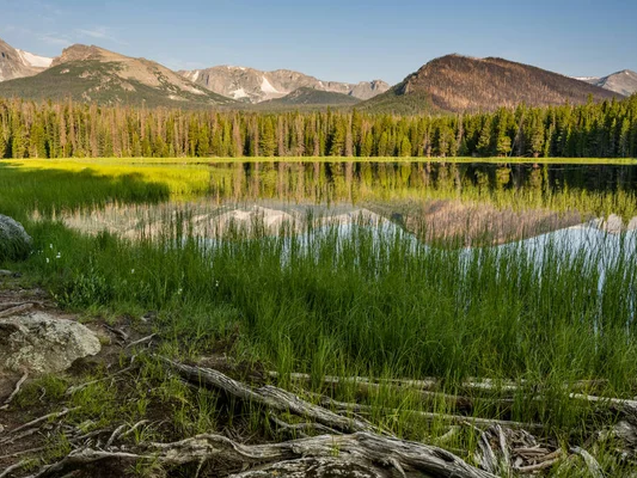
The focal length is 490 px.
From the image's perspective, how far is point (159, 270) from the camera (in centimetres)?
800

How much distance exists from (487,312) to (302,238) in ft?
19.4

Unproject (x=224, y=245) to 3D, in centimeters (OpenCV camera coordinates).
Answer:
(-183, 13, 939)

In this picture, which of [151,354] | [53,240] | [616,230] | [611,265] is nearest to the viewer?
[151,354]

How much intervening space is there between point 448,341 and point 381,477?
2.42 m

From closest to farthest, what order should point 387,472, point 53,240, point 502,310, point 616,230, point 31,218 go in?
point 387,472, point 502,310, point 53,240, point 616,230, point 31,218

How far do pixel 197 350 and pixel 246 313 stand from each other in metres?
1.34

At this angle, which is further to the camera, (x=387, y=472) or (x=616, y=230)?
(x=616, y=230)

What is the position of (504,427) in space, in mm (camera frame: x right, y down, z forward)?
(1456, 1471, 3842)

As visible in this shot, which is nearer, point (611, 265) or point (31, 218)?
point (611, 265)

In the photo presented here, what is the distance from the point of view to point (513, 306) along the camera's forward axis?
6.38 m

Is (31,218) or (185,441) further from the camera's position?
(31,218)

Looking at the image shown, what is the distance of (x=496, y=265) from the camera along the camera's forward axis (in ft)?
26.0

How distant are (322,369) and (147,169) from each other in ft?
141

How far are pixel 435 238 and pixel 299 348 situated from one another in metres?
5.37

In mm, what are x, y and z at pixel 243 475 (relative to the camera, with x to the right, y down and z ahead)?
(-460, 1439, 2956)

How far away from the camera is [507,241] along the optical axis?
30.9ft

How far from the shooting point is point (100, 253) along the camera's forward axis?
918 centimetres

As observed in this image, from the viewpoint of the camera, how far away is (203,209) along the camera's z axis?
718 inches

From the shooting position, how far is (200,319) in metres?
5.91

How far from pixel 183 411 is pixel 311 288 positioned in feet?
11.3

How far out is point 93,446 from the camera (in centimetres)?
337

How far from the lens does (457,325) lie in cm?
560
